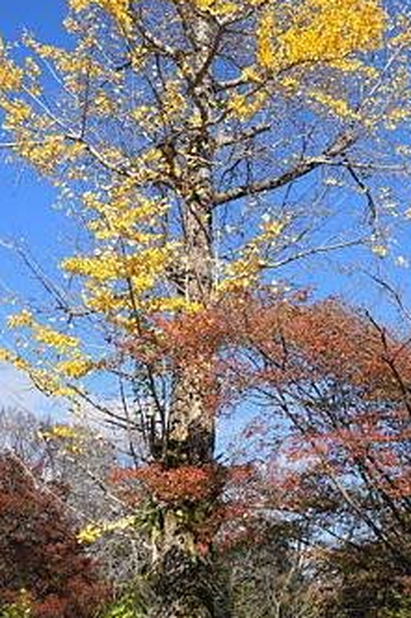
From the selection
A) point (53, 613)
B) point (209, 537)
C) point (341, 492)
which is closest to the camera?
point (341, 492)

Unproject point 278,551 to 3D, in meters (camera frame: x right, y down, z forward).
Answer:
(0.76, 2.51, 9.75)

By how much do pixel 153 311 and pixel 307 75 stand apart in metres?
3.20

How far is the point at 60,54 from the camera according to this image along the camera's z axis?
1062cm

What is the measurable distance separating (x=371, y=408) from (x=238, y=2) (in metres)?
4.87

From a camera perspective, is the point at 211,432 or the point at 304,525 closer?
the point at 304,525

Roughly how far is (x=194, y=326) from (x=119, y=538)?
5759mm

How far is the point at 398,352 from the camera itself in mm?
7270

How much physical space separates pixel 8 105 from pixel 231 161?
265 centimetres

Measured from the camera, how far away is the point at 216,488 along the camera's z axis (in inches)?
347

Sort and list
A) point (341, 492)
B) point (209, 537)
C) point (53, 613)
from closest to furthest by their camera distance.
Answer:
point (341, 492) → point (209, 537) → point (53, 613)

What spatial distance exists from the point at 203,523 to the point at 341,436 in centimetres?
243

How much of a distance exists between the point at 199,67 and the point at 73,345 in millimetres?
3414

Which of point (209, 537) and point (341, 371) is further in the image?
point (209, 537)

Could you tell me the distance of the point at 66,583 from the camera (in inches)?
534

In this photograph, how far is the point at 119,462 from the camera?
35.4 ft

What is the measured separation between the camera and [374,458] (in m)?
7.04

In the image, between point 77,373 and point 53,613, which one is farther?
point 53,613

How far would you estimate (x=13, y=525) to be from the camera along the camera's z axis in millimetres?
13999

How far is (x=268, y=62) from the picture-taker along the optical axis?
952 centimetres

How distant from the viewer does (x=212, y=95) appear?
1096 centimetres

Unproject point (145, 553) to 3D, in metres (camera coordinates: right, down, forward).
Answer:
(-0.64, 2.65, 10.32)

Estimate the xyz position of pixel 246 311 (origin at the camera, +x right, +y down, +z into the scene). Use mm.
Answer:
(360, 23, 8183)
